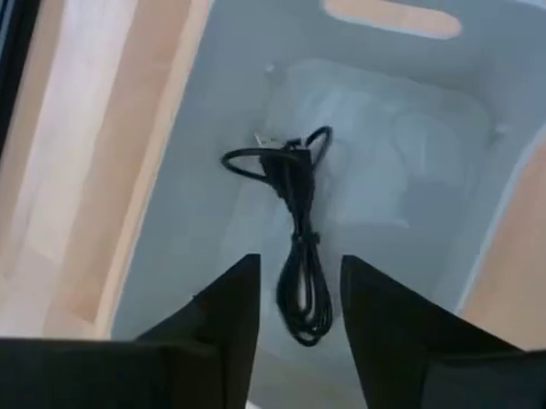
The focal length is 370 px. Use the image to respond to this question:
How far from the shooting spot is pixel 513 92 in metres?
0.158

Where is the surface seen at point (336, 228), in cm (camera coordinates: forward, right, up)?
(21.9, 3.7, -1.4)

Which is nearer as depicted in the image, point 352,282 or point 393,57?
point 352,282

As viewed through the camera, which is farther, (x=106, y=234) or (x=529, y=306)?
(x=106, y=234)

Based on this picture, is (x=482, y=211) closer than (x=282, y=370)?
Yes

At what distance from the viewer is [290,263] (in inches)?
8.61

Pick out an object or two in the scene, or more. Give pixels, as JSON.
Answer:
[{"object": "black USB-C cable", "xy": [297, 238]}]

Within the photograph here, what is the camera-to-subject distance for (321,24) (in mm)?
179

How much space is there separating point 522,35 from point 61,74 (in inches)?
12.13

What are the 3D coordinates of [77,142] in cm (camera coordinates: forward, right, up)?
(28.6, -15.4, 4.9)

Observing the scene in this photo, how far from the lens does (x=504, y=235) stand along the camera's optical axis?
0.192 m

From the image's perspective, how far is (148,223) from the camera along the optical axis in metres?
0.175

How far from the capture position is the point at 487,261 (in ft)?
0.638

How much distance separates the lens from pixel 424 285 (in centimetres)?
20.2

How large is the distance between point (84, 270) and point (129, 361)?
282 millimetres

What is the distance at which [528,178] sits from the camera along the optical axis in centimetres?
19.0

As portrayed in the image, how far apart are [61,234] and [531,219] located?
0.318 meters

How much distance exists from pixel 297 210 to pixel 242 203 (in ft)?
0.136
